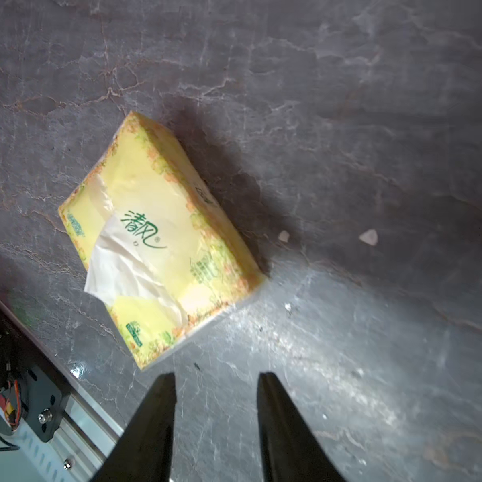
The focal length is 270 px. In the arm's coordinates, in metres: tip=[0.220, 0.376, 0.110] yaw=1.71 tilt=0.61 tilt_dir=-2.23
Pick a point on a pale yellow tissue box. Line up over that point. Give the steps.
Pale yellow tissue box: at (161, 242)
Going straight down, the gripper lands at: (276, 312)
Gap right in the image ≈ -0.050 m
Gap up in the image ≈ 0.045 m
Image right, in the arm's axes = (cos(yaw), sin(yaw)) = (cos(1.71), sin(1.71)) = (-0.139, 0.990)
Image up, in the arm's axes = (-sin(yaw), cos(yaw)) = (-0.990, -0.139)
Move = gap right × image right + gap up × image up = -0.050 × (-0.139, 0.990) + 0.045 × (-0.990, -0.139) = (-0.038, -0.056) m
Goal = tip + move = (0.220, 0.376) + (-0.038, -0.056) = (0.182, 0.320) m
Length of the move = √((-0.038)² + (-0.056)²) = 0.068 m
Already lined up (within 0.02 m)? 0.068 ≥ 0.02, so no
